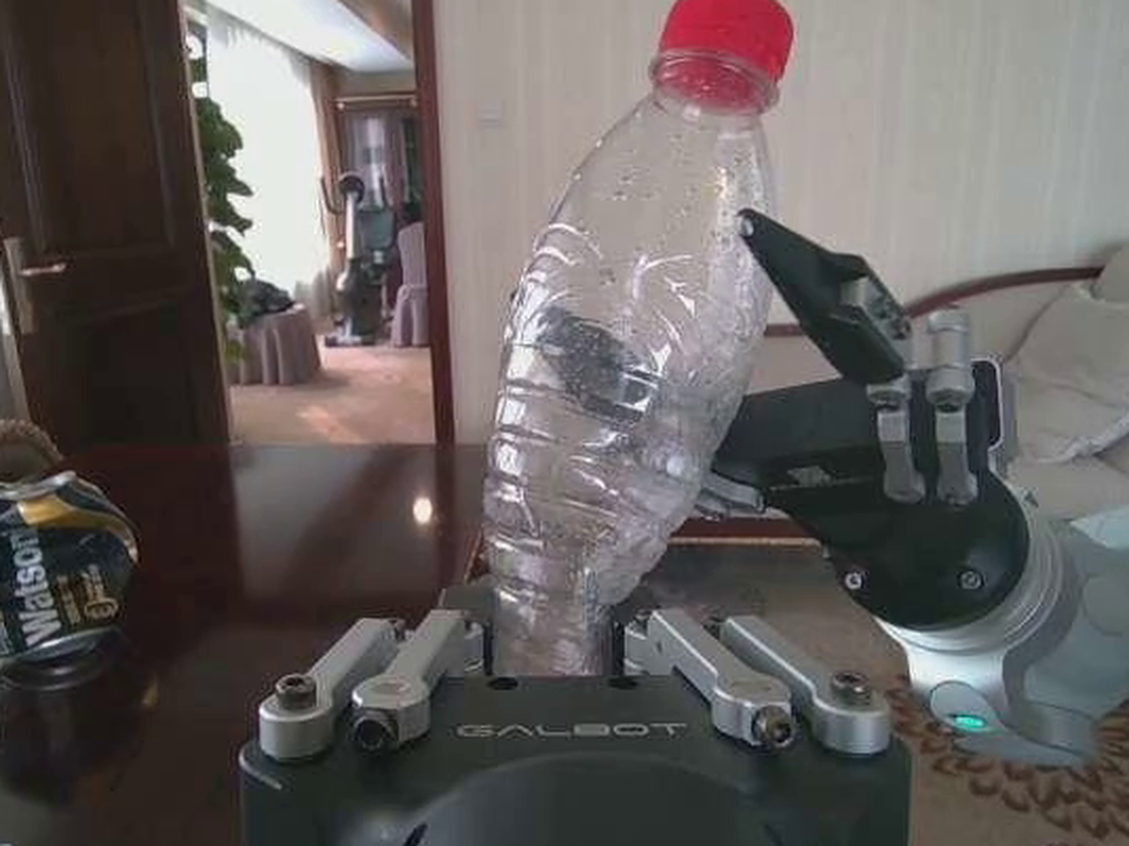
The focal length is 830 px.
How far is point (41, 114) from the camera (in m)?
2.008
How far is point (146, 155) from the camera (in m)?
2.372
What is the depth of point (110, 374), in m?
2.264
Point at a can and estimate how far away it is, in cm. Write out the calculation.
Pixel: (41, 555)
Opposite edges: (21, 483), (58, 654)
Size in pixels = sqrt((58 - 21)**2 + (654 - 483)**2) = 175 px
Physical size ~ 9.7 cm
Depth = focal length * physical size / size in pixels = 830 * 9.7 / 175 = 46.0 cm
